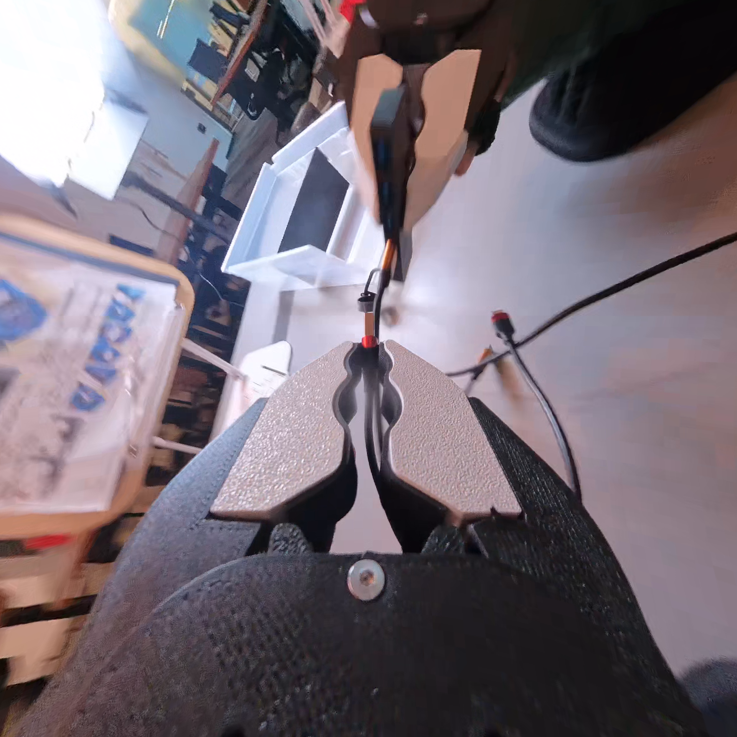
Pixel (x=237, y=200) is how far from the camera? Answer in m.
Approximately 4.067 m.

Judging from the image, how far is pixel (x=237, y=200) from pixel (x=707, y=210)? Answer in m.
Approximately 4.815 m.

Find which of pixel (x=96, y=166) and pixel (x=724, y=370) lies farther from the camera.
Pixel (x=96, y=166).

How far back from the lens is pixel (x=707, y=210)? Answer in m.
Approximately 0.194 m.

In three-dimensional space, how far apart are pixel (x=186, y=122) and pixel (x=110, y=385)? Answer in m.
Approximately 6.509 m.

Pixel (x=110, y=385) is how far from the camera? Answer in m.
Approximately 0.350 m.

What depth would a depth sensor at the camera report for pixel (x=186, y=122)? Answer in m.
Approximately 4.880 m.

